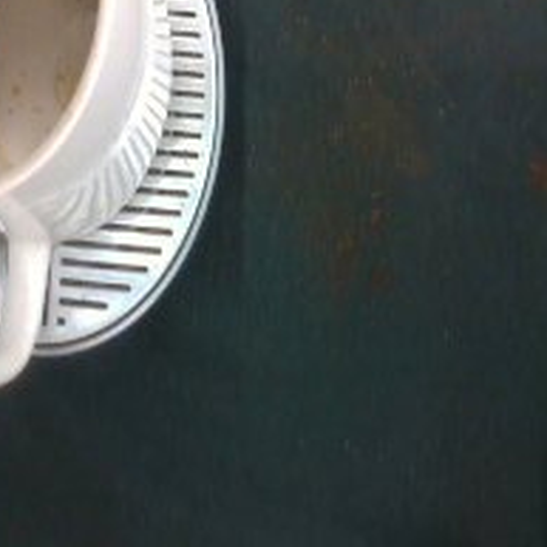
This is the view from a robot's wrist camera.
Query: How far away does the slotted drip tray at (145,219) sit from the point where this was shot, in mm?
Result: 299 mm
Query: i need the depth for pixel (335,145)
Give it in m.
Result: 0.323 m
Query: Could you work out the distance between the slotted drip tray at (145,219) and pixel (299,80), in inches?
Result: 3.3 in
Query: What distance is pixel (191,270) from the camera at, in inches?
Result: 12.6 in
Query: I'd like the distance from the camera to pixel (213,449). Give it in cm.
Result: 31.8 cm
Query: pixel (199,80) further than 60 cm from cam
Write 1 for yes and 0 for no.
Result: 0
